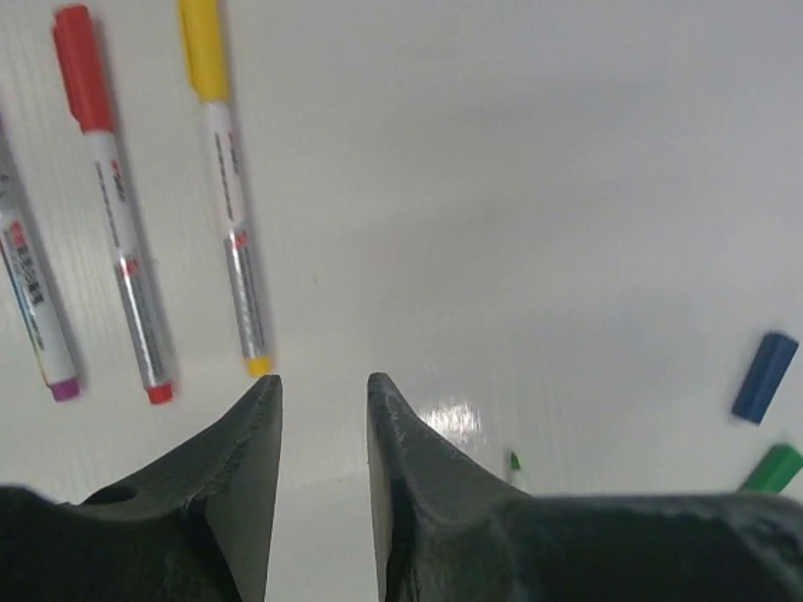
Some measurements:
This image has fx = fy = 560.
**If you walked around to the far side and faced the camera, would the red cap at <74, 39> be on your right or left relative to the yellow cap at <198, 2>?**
right

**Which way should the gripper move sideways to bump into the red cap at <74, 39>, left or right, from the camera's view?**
left

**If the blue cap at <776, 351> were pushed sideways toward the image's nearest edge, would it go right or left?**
right

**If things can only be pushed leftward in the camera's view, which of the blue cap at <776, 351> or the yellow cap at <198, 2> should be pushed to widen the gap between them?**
the yellow cap

